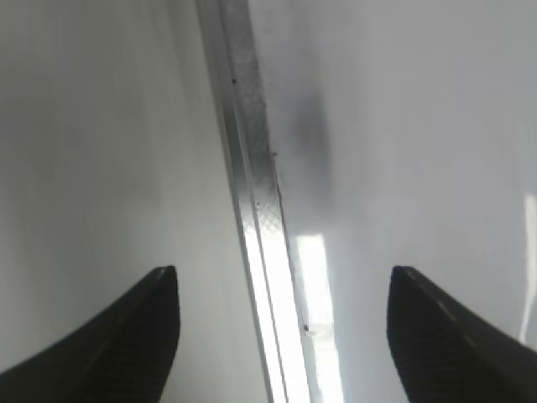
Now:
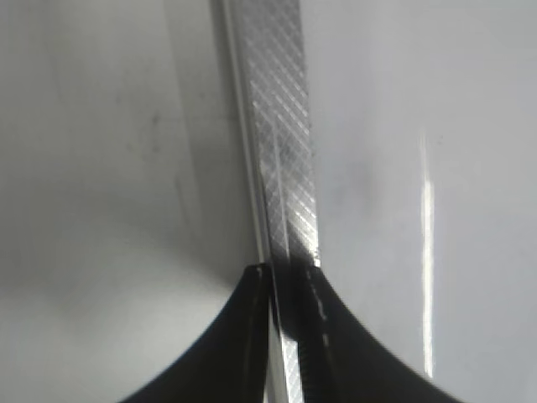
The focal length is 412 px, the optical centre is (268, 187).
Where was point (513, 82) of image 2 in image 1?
out of view
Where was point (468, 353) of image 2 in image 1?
[412, 196]
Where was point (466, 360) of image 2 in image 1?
[411, 205]
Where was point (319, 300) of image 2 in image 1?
on the gripper
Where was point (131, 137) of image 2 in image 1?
out of view
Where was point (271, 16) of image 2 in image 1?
out of view
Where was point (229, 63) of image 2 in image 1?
out of view
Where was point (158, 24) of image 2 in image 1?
out of view
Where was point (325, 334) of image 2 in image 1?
on the gripper
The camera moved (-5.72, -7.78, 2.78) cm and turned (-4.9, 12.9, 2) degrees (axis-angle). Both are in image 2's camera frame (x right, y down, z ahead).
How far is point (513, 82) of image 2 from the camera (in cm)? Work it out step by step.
Match in image 1: out of view, so can't triangulate
Depth: about 13.4 cm
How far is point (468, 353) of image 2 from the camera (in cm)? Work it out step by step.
Match in image 1: (412, 196)
Lens distortion: small
With the camera's turn undone = (412, 196) rotated by (4.9, -12.9, -2) degrees = (314, 158)
Shift in y = 158 - 353 = -195 px
Pixels from centre = 158 - 187 = -29 px
Depth = (focal length * move down - pixels from centre * move ahead) / shift = (412 * (-7.78) - (-29) * 2.78) / (-195) = (-3205.36 - (-80.62)) / (-195) = -3124.74 / (-195) = 16.0 cm
